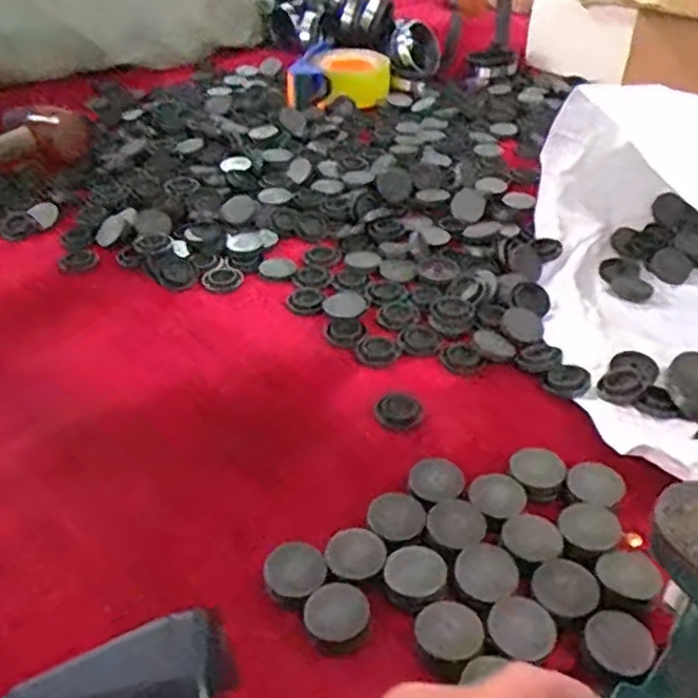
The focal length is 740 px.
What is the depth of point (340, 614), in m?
0.368
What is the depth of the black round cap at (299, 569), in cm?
38.8
